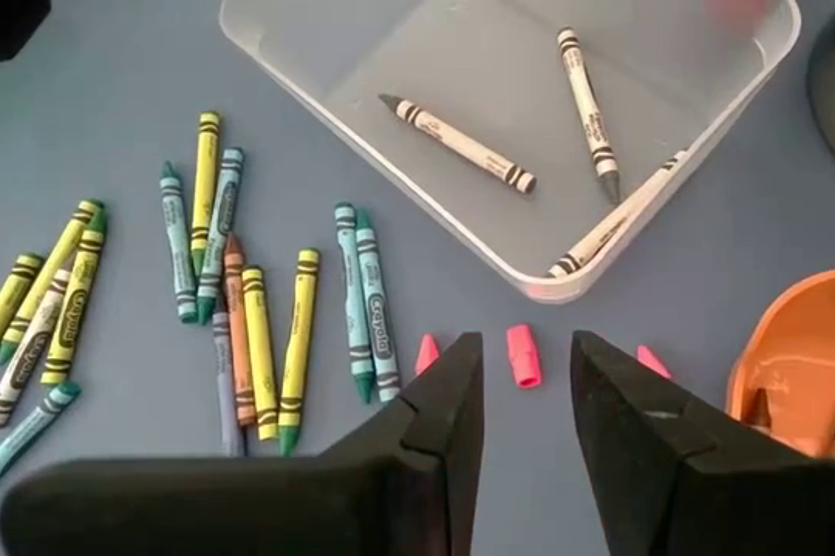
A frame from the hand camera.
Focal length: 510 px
### Were the orange tray located at x=829, y=345 exchanged with an item placed at the very middle of the picture, in which direction, left or right, would the item be carried?
right

### Wiping the photo from its right edge toward its left edge, which gets reached sooner, the orange crayon located at x=235, y=252 or the yellow-green crayon located at x=90, y=244?
the orange crayon

### If a visual-servo error is the yellow-green crayon located at x=90, y=244's pixel position minus the yellow crayon located at x=255, y=308's, does the x part of that error point left or right?
left

